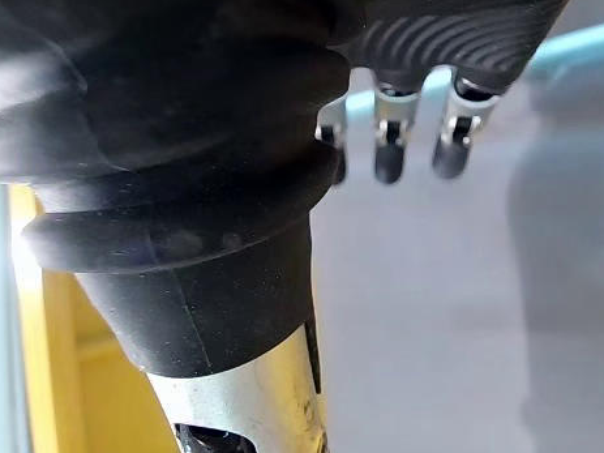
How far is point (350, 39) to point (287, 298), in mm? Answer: 50 millimeters
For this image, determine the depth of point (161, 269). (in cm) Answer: 6.2 centimeters
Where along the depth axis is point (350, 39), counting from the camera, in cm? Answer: 7.0 centimeters
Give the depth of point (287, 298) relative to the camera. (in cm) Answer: 8.1 centimeters
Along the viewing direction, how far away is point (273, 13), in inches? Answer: 2.2 inches
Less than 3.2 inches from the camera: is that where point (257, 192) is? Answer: Yes
